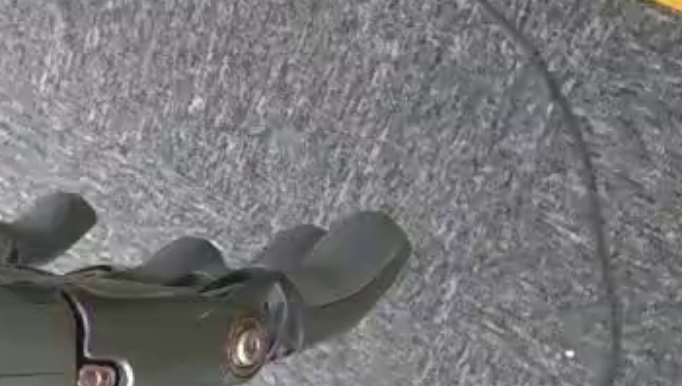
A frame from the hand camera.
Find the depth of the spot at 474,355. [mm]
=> 774 mm
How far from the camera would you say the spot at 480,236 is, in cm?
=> 72.6 cm
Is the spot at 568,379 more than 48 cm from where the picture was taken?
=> yes
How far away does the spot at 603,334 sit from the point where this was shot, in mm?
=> 727 mm
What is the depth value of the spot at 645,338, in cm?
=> 71.5 cm
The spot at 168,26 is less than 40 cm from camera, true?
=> no
